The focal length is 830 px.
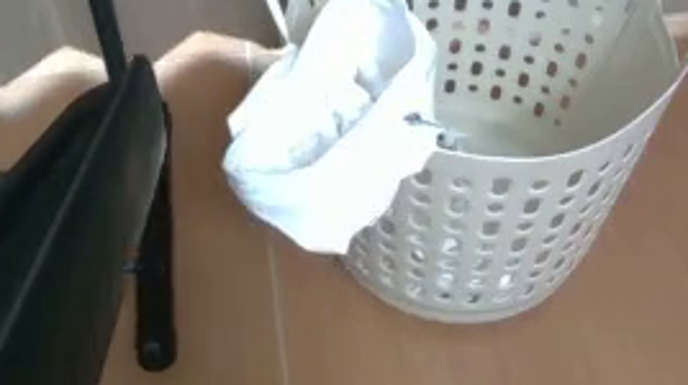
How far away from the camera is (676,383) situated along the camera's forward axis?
0.869 metres

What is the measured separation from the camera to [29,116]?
1075mm

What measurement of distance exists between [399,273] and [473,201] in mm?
158

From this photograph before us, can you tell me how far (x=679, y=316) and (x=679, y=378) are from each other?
2.82 inches

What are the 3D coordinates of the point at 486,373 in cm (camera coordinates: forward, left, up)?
(86.3, -14.9, -18.8)

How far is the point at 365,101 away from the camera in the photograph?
675 millimetres

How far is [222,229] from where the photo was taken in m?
0.970

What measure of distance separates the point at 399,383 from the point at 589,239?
0.794 feet

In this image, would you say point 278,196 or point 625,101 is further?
point 625,101

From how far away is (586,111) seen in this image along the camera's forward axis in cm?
95.8

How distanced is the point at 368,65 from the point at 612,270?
41.9 centimetres

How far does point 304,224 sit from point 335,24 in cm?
17.8

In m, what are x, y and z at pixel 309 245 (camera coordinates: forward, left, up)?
(0.637, 0.025, -0.039)

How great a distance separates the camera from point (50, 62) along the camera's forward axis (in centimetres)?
113.8

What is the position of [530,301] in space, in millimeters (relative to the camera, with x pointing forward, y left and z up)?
(862, -196, -114)

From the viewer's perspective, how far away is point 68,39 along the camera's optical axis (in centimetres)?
113.3

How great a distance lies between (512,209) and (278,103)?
0.733ft

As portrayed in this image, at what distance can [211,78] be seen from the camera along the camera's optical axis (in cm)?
114.1

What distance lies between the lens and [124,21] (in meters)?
1.141
